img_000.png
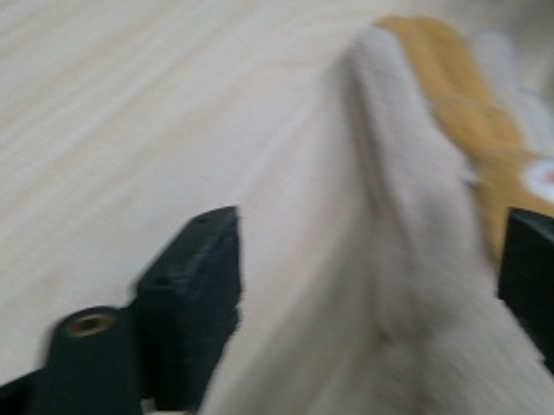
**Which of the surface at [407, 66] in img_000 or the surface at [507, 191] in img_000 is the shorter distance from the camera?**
the surface at [507, 191] in img_000

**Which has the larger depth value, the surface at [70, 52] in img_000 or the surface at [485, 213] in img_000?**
the surface at [70, 52] in img_000

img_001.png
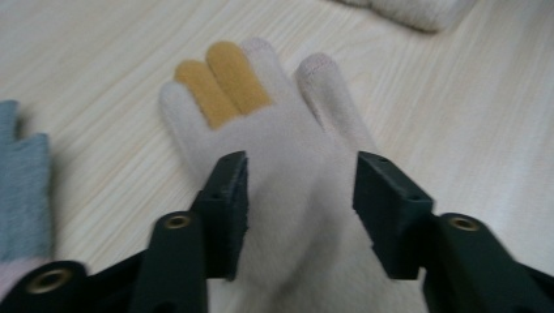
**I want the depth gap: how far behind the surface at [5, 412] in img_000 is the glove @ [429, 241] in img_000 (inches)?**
3.4 in

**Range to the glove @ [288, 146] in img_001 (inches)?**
6.1 in

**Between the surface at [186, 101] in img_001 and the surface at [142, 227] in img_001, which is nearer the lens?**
the surface at [142, 227] in img_001

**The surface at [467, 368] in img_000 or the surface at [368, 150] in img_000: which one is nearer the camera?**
the surface at [467, 368] in img_000

